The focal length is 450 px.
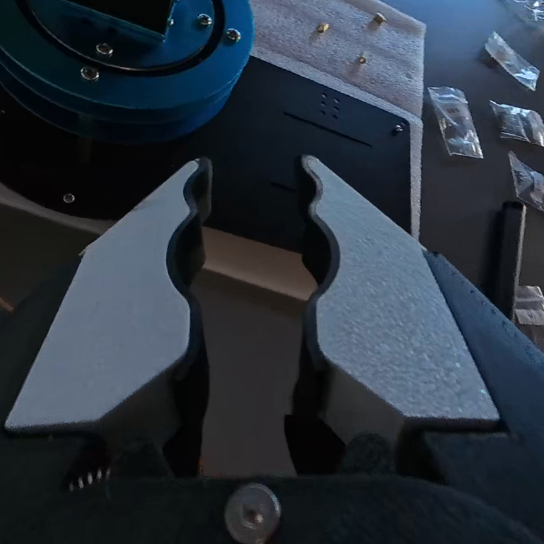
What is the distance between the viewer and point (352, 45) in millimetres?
337

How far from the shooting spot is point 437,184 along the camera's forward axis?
1.103 ft

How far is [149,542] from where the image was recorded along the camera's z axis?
0.053 m

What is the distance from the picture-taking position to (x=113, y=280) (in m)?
0.088

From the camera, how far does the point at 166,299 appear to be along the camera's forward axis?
3.33 inches

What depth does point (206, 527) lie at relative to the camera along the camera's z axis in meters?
0.054

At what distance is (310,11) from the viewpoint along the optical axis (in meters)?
0.329

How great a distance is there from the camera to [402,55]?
1.171ft
